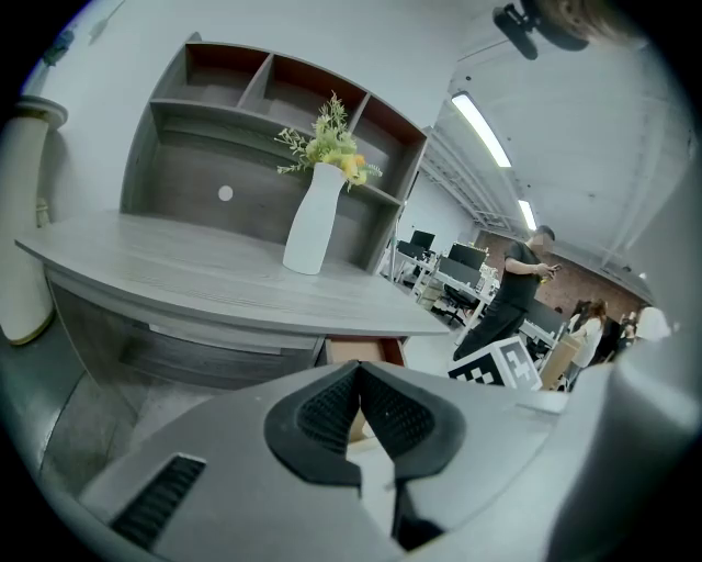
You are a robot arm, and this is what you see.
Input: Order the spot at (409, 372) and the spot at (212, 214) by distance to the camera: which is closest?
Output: the spot at (409, 372)
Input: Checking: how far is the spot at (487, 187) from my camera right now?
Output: About 2713 mm from the camera.
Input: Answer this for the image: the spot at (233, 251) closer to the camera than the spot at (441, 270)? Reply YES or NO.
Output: YES
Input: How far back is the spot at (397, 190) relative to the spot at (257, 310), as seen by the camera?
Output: I'd say 378 mm.
